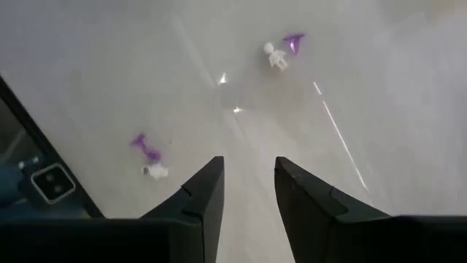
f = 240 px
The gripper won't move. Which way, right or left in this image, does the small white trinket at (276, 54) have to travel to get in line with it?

left

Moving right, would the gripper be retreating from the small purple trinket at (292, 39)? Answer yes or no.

No

